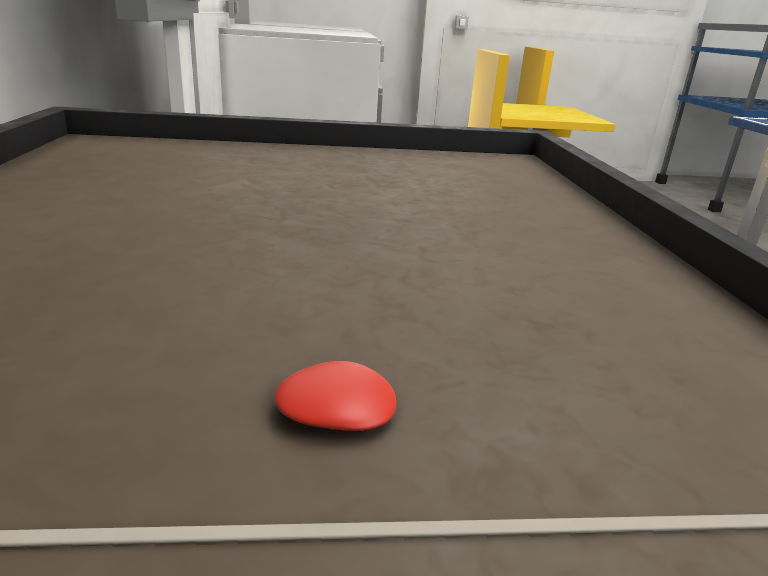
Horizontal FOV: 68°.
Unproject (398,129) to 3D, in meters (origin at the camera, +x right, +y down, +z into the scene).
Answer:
(0.032, -0.347, 1.244)

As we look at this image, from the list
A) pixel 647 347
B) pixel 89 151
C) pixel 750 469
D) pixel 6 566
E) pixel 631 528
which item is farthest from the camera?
pixel 89 151

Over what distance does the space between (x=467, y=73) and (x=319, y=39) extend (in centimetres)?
215.1

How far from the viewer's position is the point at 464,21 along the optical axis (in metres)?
3.791

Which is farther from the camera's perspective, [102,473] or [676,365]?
[676,365]

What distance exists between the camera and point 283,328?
1.711ft

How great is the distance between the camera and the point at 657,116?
13.961 feet

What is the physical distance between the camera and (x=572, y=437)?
40.8 cm

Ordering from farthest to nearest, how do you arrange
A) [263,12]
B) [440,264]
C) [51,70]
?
[263,12], [51,70], [440,264]

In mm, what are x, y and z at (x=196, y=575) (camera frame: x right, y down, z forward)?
(-96, 147, 291)

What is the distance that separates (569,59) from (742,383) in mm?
4055

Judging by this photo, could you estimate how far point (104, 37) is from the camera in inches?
78.36

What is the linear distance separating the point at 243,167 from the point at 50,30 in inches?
40.50

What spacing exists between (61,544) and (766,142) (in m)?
5.680

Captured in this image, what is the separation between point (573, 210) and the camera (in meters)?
0.919

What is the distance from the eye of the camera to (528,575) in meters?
0.303

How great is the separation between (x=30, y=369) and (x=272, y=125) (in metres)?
0.881

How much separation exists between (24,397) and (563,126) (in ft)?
9.489

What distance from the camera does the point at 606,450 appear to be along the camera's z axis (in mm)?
397

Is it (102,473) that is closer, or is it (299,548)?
(299,548)

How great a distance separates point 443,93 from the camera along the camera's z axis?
4057 millimetres

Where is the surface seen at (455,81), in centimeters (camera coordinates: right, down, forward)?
(50.7, -146.4, 402.8)

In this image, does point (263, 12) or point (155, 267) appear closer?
point (155, 267)
